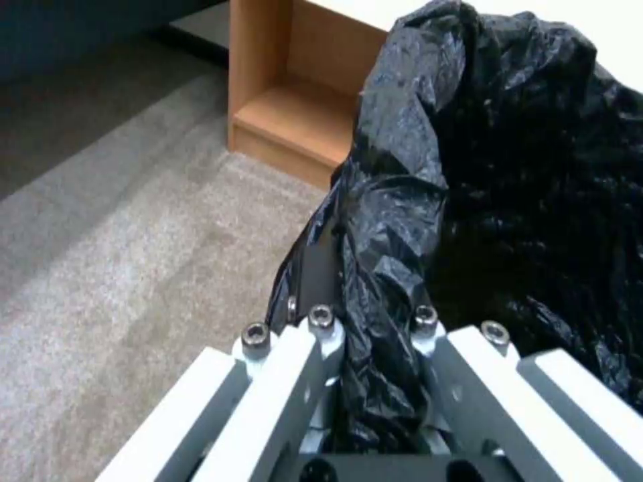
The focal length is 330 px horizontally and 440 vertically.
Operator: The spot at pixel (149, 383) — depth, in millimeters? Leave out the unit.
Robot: 406
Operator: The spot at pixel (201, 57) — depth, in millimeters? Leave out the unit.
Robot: 1044
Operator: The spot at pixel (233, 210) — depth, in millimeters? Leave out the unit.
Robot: 632
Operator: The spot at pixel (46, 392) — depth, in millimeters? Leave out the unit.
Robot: 375
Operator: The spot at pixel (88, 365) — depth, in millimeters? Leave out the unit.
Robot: 403
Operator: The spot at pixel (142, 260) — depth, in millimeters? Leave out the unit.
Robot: 515
